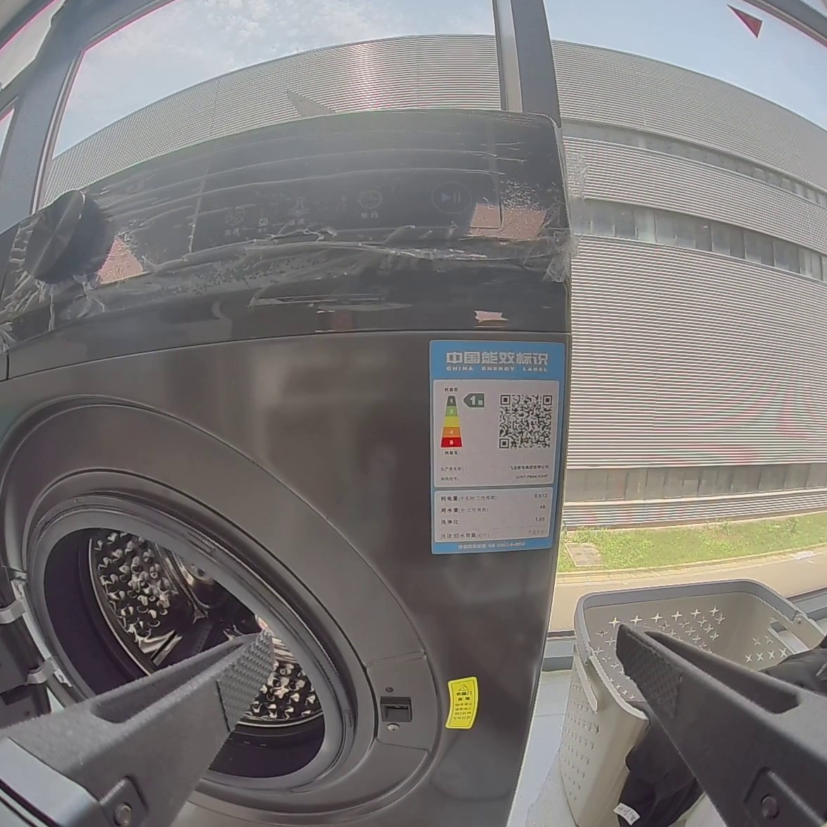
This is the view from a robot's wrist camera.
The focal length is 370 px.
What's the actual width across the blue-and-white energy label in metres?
0.065 m
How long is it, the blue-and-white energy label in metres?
0.109 m
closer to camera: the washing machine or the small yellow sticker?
the washing machine
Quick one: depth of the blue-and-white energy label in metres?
0.178 m
